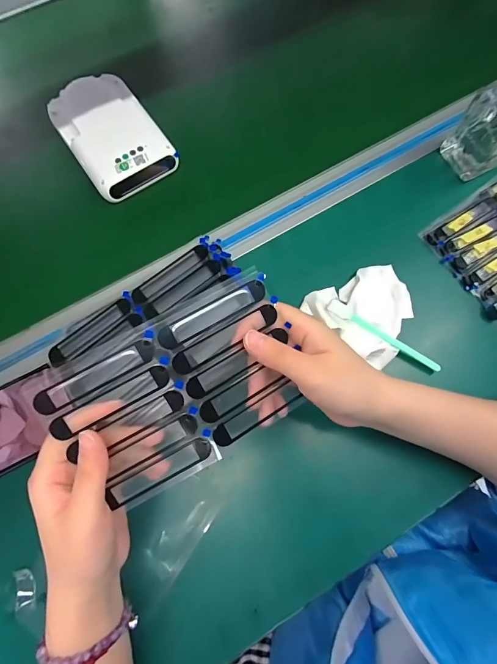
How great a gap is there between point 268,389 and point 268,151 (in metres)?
0.936

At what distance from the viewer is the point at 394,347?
13.41 inches

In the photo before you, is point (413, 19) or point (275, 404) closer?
point (275, 404)

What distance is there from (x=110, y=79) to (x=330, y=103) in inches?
23.24

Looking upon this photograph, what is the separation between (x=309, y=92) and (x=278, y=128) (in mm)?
131

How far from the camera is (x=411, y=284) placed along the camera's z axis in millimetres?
394

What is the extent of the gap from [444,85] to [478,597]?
727mm

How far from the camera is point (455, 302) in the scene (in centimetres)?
36.7

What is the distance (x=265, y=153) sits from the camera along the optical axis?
40.12 inches

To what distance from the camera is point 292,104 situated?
903 mm

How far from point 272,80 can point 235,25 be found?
0.143m

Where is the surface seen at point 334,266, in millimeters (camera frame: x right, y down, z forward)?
(118, -89, 488)

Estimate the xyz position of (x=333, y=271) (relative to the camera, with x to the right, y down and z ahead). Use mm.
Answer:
(117, -84, 491)

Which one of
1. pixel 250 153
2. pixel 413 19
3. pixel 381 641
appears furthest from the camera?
pixel 250 153

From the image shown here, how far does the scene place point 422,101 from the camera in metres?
0.661

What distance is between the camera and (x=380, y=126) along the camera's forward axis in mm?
757

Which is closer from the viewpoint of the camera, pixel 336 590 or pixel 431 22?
pixel 336 590

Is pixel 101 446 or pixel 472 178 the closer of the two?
pixel 101 446

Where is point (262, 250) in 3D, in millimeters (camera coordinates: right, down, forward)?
(20, -119, 522)

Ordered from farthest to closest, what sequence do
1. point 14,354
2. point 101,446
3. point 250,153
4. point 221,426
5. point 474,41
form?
point 250,153 → point 474,41 → point 14,354 → point 221,426 → point 101,446

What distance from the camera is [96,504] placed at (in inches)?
8.52

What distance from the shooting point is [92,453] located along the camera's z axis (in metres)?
0.215

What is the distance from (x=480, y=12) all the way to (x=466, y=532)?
693 millimetres
